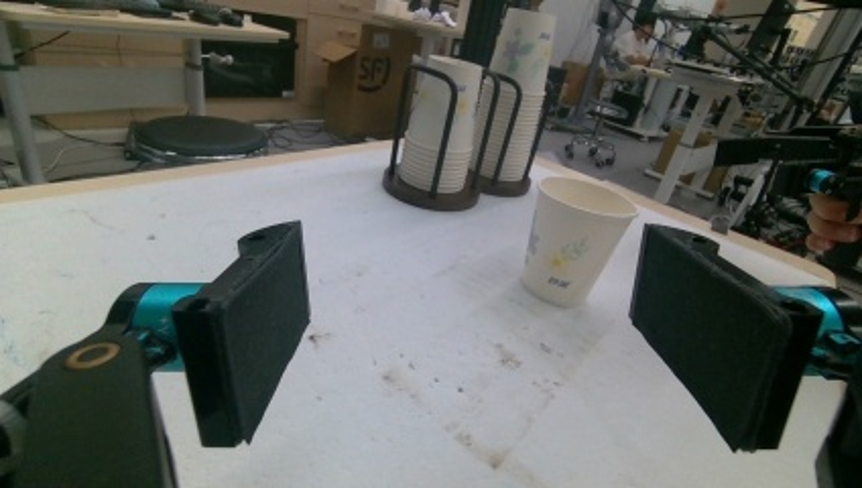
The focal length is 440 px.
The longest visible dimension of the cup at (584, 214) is 9.6 centimeters.
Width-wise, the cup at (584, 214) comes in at 5.7 centimeters.
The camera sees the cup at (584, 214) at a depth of 28.7 centimeters.
